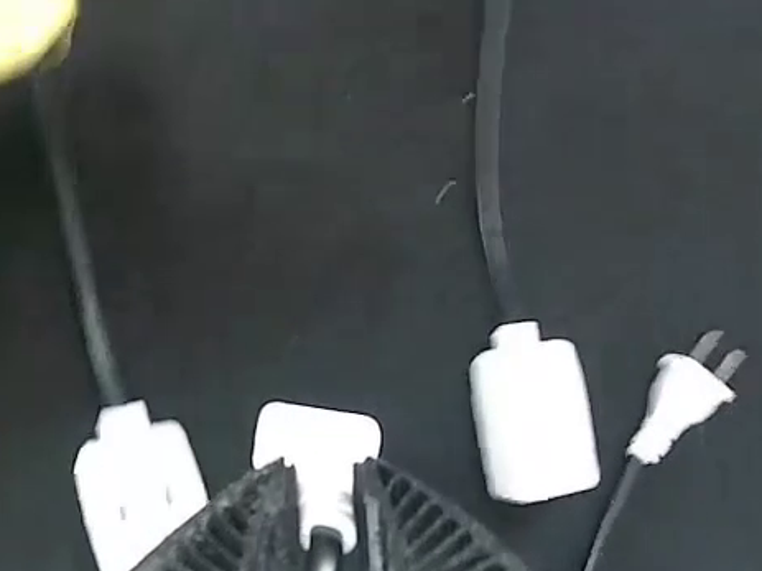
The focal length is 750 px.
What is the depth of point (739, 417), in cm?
29.3
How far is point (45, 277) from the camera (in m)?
0.203
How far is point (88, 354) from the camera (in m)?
0.208
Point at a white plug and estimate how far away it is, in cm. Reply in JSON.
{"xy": [534, 427], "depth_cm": 23.7}
